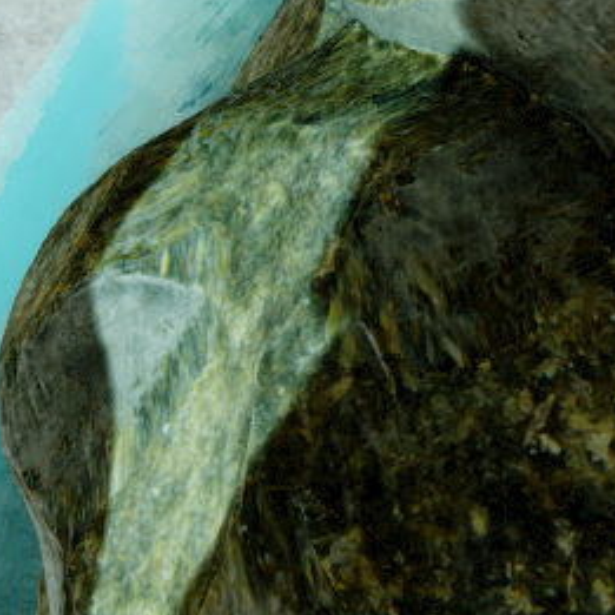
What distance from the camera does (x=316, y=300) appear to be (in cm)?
202

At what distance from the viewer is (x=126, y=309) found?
2698 mm

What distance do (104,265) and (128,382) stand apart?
0.43 metres

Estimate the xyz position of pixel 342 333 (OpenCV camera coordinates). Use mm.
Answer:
(89, 51, 1946)

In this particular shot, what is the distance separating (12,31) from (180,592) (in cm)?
4506

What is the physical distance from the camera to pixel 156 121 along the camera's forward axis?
3270 cm

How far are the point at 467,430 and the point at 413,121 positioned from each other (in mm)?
824

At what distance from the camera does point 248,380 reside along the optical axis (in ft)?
6.99

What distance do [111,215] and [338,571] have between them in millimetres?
1681

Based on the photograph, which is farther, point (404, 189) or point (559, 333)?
point (404, 189)

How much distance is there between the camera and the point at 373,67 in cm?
248

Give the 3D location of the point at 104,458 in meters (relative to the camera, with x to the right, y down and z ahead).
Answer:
(-0.69, 0.49, 2.71)

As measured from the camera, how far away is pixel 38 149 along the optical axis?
3971 cm

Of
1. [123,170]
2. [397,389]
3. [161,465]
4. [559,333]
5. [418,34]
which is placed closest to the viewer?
[559,333]

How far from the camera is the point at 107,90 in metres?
33.8

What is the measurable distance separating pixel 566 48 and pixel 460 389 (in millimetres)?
827

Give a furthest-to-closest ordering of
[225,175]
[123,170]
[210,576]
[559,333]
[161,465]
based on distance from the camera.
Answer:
1. [123,170]
2. [225,175]
3. [161,465]
4. [210,576]
5. [559,333]

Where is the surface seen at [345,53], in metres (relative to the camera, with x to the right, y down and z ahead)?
(0.15, -1.00, 2.82)

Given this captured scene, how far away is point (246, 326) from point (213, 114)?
43.3 inches

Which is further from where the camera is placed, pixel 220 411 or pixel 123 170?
pixel 123 170

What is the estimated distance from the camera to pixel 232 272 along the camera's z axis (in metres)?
2.44

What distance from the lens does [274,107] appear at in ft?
8.89

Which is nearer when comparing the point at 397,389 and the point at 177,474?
the point at 397,389
